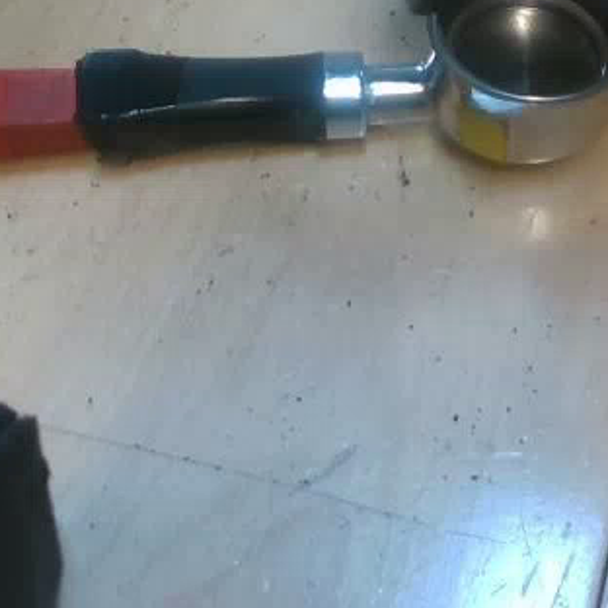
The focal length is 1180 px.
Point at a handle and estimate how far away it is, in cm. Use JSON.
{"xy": [145, 104], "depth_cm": 33.5}
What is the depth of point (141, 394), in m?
0.324
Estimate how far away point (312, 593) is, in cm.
29.8
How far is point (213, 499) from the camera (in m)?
0.310
